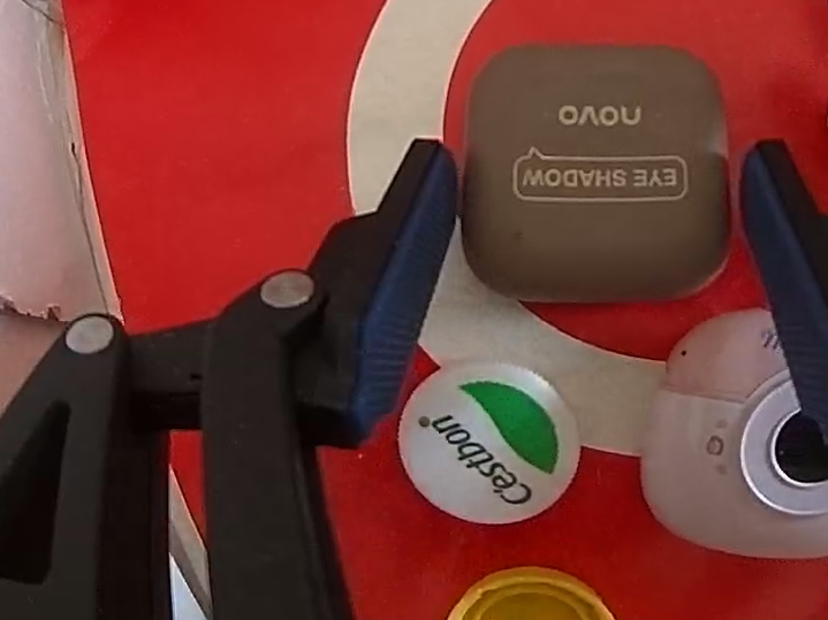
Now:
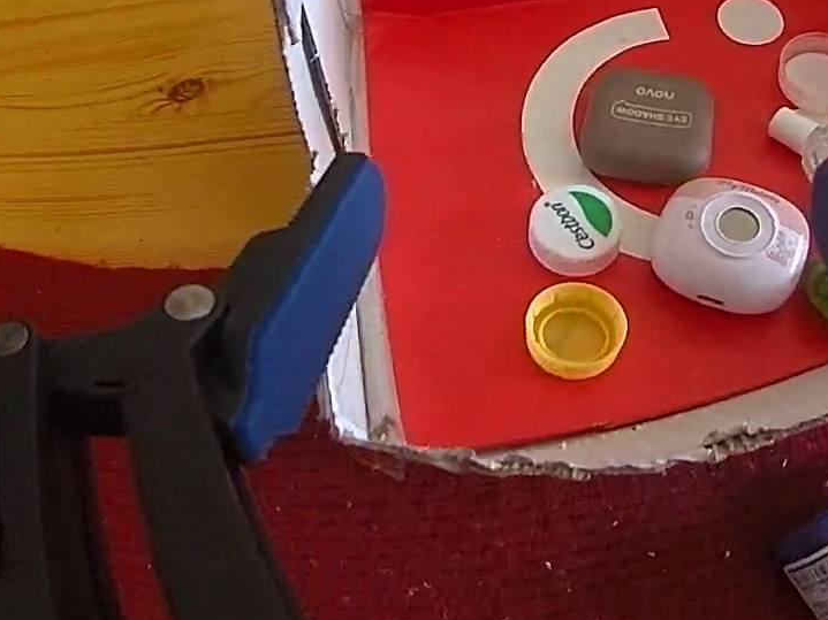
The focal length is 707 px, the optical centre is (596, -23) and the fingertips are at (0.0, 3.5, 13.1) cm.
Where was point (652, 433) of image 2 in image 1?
out of view
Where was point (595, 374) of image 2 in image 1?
out of view
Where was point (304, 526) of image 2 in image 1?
out of view
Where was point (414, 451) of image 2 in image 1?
out of view
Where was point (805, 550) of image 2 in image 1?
out of view
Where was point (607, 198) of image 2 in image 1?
[539, 384]
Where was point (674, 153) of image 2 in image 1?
[655, 243]
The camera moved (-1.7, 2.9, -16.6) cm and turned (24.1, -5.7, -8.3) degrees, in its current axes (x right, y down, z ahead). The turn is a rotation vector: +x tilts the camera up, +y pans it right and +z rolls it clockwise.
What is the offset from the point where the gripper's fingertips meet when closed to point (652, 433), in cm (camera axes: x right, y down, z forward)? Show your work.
Same point in image 1: out of view, so can't triangulate
Depth by eye ≈ 17.2 cm
Right of the camera ≈ 1.6 cm
Down from the camera ≈ 13.1 cm
From the fingertips = (right, down, depth) - fingertips = (1.6, 13.1, 17.2) - (0.0, 3.5, 13.1) = (1.6, 9.6, 4.1) cm
Between the fingers? no
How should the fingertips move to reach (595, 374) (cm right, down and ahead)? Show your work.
Same point in image 1: out of view, so can't triangulate
Depth by eye ≈ 18.8 cm
Right of the camera ≈ 0.0 cm
Down from the camera ≈ 11.9 cm
From the fingertips = (right, down, depth) - fingertips = (0.0, 11.9, 18.8) - (0.0, 3.5, 13.1) = (0.0, 8.4, 5.7) cm
Between the fingers? no
